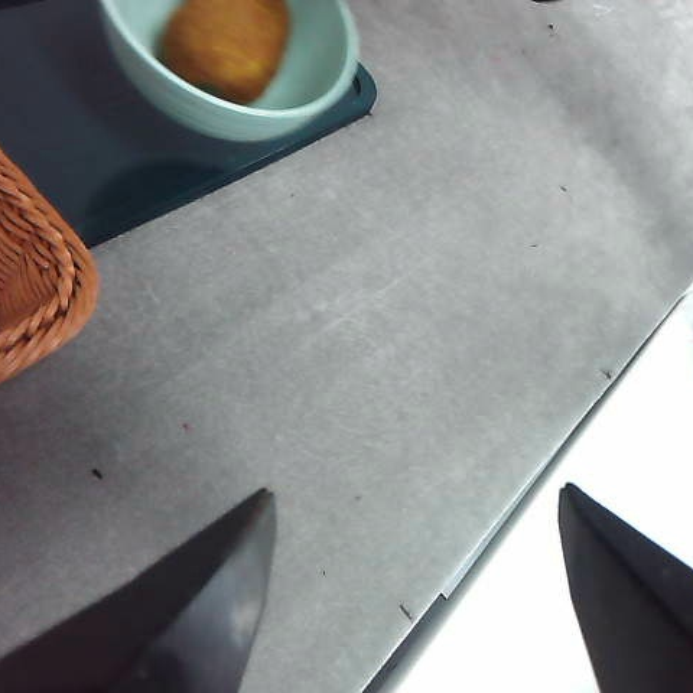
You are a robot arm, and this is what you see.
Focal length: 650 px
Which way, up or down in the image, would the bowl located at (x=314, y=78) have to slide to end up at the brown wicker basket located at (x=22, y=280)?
down
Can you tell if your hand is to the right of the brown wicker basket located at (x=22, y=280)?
Yes.
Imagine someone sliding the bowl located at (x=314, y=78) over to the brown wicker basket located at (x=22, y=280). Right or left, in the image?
left
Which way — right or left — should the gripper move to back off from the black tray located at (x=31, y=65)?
right
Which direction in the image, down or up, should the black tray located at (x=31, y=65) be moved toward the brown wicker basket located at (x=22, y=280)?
down
